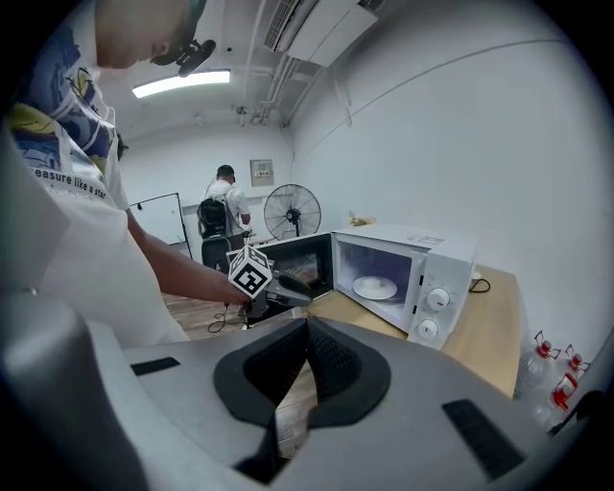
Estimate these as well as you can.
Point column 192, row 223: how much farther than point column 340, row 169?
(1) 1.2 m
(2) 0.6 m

(2) 0.6 m

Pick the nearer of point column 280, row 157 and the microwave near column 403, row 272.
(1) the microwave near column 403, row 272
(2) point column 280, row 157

(1) the microwave near column 403, row 272

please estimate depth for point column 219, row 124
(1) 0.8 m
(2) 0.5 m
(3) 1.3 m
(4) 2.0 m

(4) 2.0 m

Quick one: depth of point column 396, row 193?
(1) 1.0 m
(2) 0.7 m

(1) 1.0 m

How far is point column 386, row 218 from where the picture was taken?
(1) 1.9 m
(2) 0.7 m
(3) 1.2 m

(3) 1.2 m

